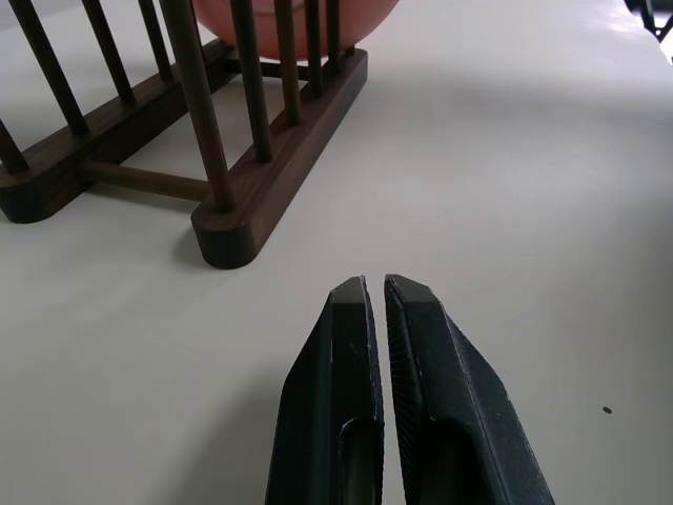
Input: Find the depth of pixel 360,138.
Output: Somewhere near 24 cm.
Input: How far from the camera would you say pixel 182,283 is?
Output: Pixel 182,283 sits about 16 cm away.
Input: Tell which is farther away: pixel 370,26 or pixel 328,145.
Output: Probably pixel 370,26.
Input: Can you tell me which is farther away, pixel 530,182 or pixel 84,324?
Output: The farther one is pixel 530,182.
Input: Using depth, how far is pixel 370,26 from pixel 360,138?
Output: 9 cm or so.
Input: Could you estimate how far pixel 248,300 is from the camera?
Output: 15 cm, roughly.
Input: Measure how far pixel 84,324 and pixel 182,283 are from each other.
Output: Estimated: 3 cm.
